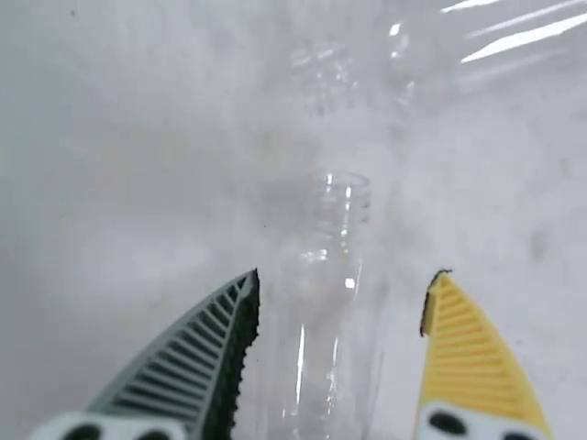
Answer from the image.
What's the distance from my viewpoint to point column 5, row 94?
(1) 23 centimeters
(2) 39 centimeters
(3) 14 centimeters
3
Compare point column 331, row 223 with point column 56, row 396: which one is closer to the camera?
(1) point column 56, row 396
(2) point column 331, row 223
2
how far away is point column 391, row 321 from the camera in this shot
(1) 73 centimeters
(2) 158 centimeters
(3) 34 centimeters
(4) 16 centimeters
4
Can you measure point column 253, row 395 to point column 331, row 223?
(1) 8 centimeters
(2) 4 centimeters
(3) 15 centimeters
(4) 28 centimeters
1
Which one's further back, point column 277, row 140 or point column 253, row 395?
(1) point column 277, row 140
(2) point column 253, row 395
2
